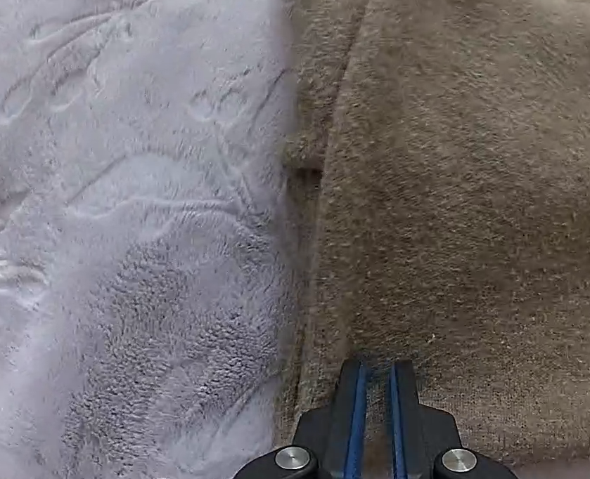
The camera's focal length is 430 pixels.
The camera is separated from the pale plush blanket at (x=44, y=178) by 11.7cm.
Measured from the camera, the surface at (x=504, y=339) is 11.8cm away.
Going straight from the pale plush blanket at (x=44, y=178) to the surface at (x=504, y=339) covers 15.0cm.
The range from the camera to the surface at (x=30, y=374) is 10.6cm.
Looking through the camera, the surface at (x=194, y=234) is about 11.7cm away.
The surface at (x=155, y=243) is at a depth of 11.6cm.
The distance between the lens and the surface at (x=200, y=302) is 11.4cm.
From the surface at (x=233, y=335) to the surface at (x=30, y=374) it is 6.4cm.
